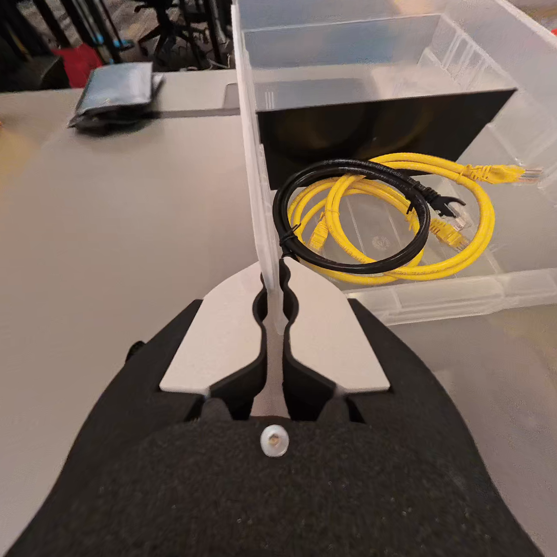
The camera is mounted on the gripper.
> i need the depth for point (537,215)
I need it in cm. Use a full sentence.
The distance from the camera to point (537,215) is 21.8cm.
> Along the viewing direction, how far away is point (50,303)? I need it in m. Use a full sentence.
Looking through the camera, point (50,303) is about 0.229m away.
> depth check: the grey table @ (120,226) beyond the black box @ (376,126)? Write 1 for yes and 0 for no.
1
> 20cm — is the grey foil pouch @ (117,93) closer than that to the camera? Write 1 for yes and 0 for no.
0
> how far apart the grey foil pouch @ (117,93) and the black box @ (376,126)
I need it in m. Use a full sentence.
The direct distance between the grey foil pouch @ (117,93) and the black box @ (376,126) works out to 0.415m.
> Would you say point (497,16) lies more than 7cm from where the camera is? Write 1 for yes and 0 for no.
1
